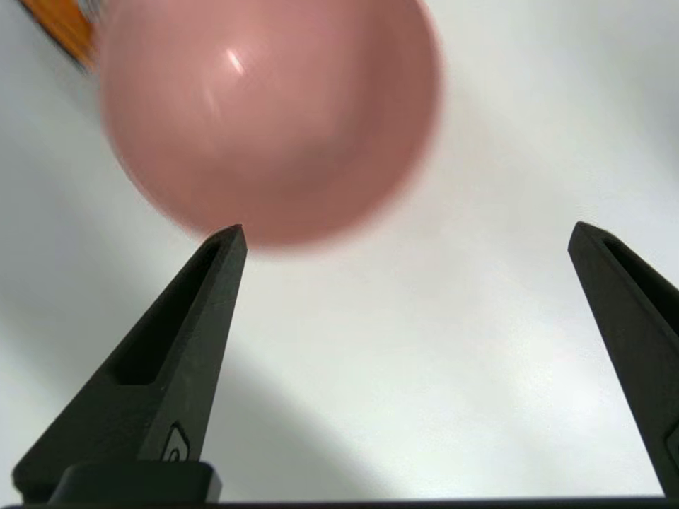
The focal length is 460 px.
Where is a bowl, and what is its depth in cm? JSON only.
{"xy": [270, 113], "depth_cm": 25.8}
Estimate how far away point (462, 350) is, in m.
0.290
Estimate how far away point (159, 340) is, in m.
0.087
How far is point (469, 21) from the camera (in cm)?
27.8
